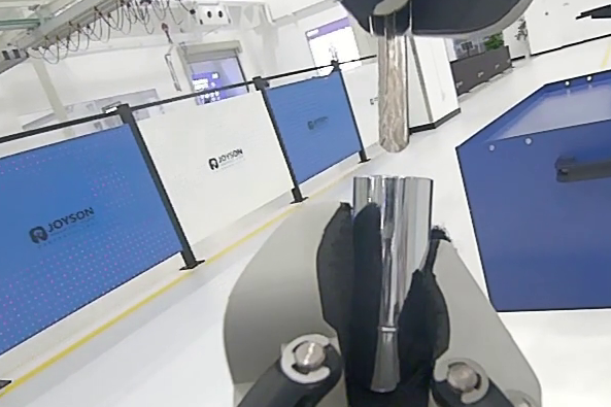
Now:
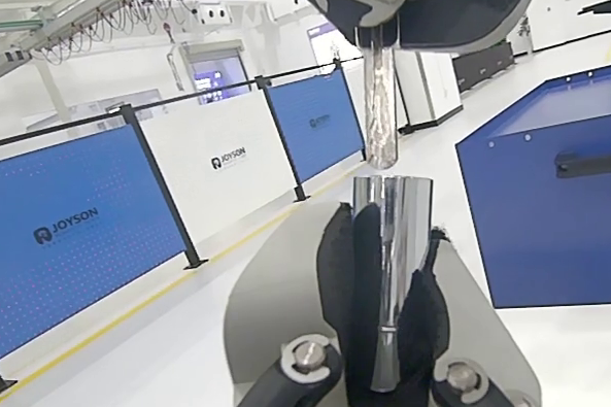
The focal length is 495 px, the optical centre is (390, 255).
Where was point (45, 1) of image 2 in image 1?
[43, 0]
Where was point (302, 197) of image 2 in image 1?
[299, 198]
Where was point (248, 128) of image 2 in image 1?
[246, 129]
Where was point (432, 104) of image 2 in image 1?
[430, 107]
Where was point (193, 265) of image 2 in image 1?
[189, 265]
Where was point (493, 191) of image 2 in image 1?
[492, 194]
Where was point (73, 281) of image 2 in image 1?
[68, 281]
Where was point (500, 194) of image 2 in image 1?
[500, 197]
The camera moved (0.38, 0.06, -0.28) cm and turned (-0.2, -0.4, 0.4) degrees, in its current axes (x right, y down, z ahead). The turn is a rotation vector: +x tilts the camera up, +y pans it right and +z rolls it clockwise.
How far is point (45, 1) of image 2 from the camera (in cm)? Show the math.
Same point in image 1: (43, 0)
Lens distortion: too large to triangulate
Depth ~ 546.2 cm
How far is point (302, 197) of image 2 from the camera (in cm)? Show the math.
Same point in image 1: (299, 198)
Lens distortion: small
Without the rotation = (299, 198) rotated by (0.2, 0.4, -0.4) degrees = (302, 197)
Shift in x = 302 - 302 = 0 px, too small to triangulate
Depth ~ 482.4 cm
